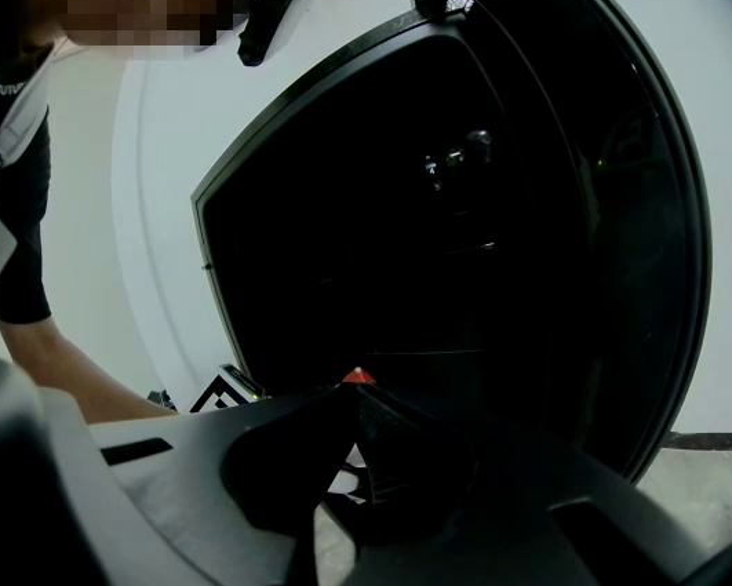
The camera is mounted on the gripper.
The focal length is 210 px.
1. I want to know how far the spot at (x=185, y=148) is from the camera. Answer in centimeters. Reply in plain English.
The estimated depth of the spot at (x=185, y=148) from the camera is 47 centimeters.
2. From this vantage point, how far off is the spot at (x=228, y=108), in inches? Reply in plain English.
Measured from the camera, the spot at (x=228, y=108) is 16 inches away.
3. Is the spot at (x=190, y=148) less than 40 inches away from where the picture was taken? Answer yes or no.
yes
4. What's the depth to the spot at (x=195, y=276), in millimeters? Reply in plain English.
In camera coordinates, the spot at (x=195, y=276) has a depth of 528 millimeters.
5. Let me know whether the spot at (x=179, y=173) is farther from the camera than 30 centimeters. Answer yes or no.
yes
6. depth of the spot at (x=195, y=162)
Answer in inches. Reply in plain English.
The spot at (x=195, y=162) sits 19 inches from the camera.
